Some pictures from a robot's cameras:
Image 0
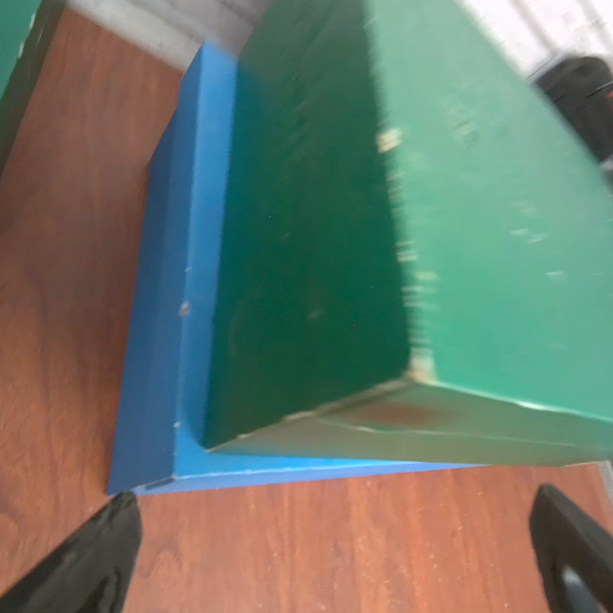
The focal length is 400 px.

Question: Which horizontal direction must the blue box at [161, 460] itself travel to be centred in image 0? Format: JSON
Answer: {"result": "right"}

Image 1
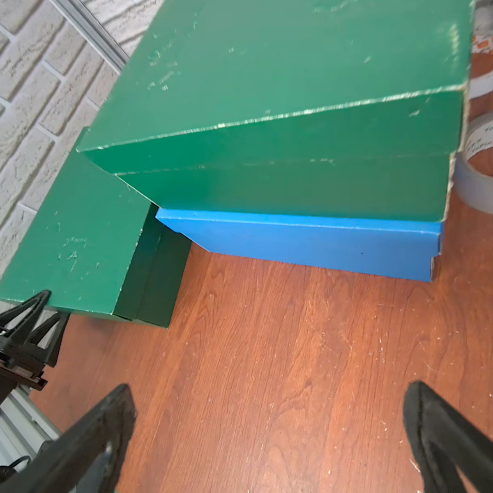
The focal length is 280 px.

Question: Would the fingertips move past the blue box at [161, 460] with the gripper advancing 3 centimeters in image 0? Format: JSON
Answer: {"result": false}

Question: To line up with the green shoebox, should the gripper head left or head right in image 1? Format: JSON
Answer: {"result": "right"}

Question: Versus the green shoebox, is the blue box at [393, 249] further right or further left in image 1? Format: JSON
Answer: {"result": "right"}

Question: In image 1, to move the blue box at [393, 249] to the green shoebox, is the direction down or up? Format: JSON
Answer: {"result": "up"}

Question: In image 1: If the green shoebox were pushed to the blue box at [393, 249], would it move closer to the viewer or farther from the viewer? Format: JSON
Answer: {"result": "farther"}

